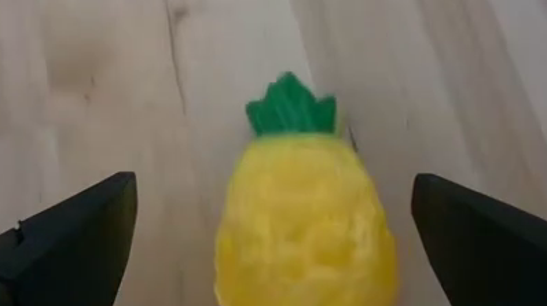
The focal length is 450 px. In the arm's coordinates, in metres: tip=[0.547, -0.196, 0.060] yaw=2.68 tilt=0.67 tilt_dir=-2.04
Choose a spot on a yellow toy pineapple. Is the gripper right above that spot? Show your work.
Yellow toy pineapple: pixel (304, 222)
Where the gripper would land: (277, 191)
Error right in the image ~ 0.005 m
Error up in the image ~ -0.009 m
Image right, in the arm's axes = (cos(yaw), sin(yaw)) = (cos(2.68), sin(2.68)) = (-0.895, 0.445)
Image up, in the arm's axes = (-sin(yaw), cos(yaw)) = (-0.445, -0.895)
Move = error right * image right + error up * image up = 0.005 * (-0.895, 0.445) + (-0.009) * (-0.445, -0.895) = (0.000, 0.010) m
Target = tip + move = (0.547, -0.196) + (0.000, 0.010) = (0.547, -0.186) m
Length of the move = sqrt(0.000**2 + 0.010**2) = 0.010 m
Lined up (within 0.02 m)? 0.010 < 0.02, so yes
